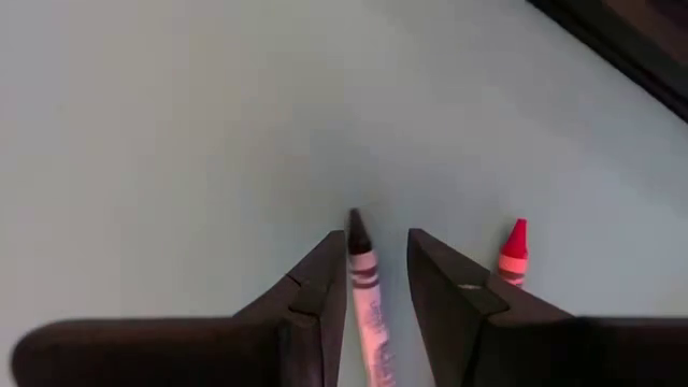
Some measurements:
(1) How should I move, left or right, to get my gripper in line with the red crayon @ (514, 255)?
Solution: Right
